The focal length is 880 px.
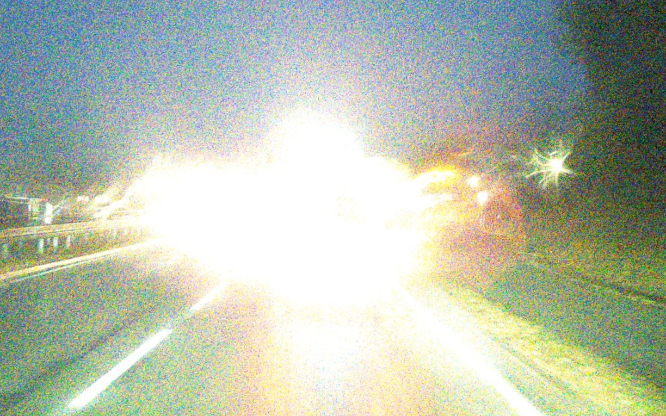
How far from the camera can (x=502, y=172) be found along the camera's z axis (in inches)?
2712

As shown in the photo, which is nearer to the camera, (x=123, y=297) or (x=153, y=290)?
(x=123, y=297)

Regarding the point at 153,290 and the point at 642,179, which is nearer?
the point at 153,290

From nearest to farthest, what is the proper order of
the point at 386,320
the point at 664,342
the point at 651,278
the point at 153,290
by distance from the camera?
the point at 664,342 < the point at 386,320 < the point at 153,290 < the point at 651,278

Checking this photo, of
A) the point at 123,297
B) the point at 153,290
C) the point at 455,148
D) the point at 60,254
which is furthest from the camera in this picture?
the point at 455,148

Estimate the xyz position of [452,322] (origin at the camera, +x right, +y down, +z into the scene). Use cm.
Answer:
(158, 143, 1158)

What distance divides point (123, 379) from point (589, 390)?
399cm

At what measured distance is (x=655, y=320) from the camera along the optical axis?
11.1 meters

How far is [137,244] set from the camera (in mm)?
29376

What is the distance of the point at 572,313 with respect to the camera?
11.8 m

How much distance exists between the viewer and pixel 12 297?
13.5 metres

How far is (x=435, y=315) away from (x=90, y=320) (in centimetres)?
470

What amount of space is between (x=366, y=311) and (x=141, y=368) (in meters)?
4.26

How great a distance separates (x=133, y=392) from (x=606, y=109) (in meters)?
24.6

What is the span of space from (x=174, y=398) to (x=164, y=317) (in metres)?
4.87

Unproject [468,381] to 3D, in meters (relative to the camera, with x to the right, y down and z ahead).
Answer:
(1.21, 1.48, 7.90)

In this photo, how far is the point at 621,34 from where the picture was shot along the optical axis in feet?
89.1

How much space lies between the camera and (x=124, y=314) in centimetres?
1205

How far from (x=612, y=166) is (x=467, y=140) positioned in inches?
1625

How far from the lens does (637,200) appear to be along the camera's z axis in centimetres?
2784

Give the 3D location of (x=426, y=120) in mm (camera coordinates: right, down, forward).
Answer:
(8359, -7438, 78337)

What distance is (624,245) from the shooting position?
23.9 meters

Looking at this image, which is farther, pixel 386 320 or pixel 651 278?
pixel 651 278
